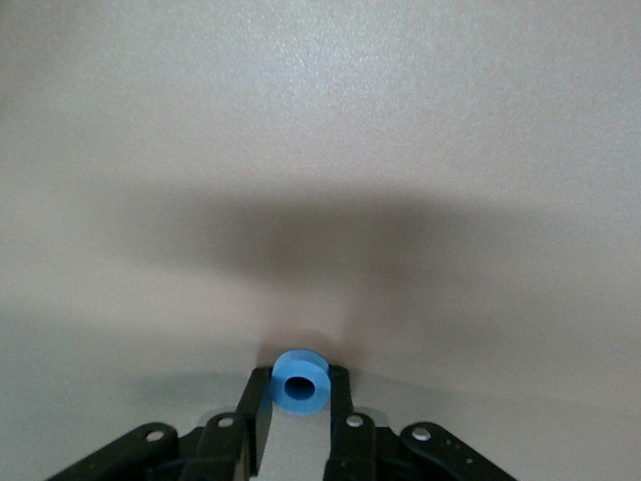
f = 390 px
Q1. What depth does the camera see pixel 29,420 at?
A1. 16.6 cm

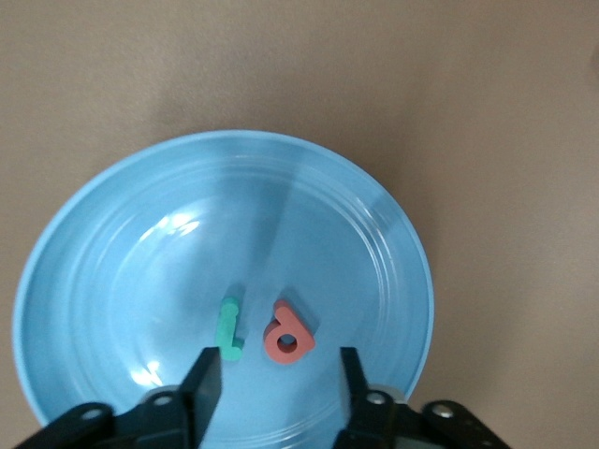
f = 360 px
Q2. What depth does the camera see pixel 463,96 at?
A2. 19.9 cm

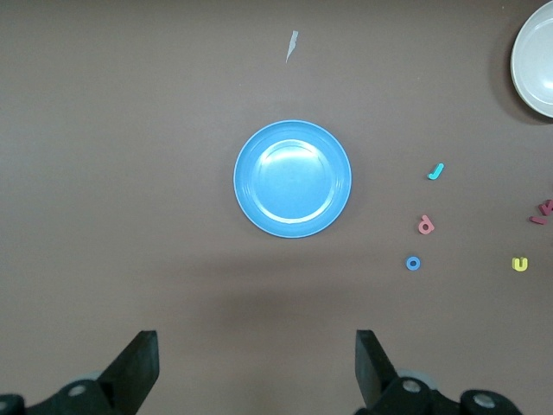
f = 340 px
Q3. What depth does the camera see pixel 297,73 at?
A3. 57.1 cm

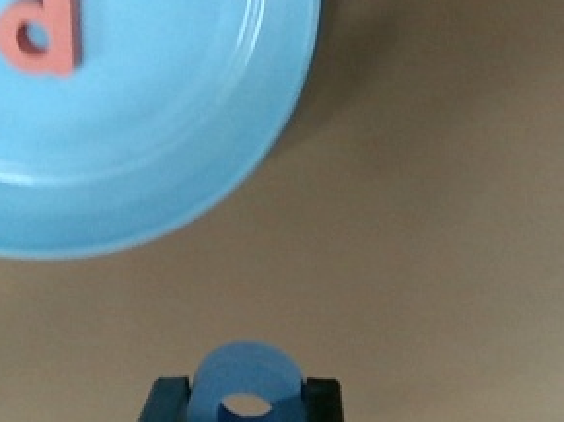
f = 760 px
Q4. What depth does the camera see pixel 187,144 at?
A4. 25.1 cm

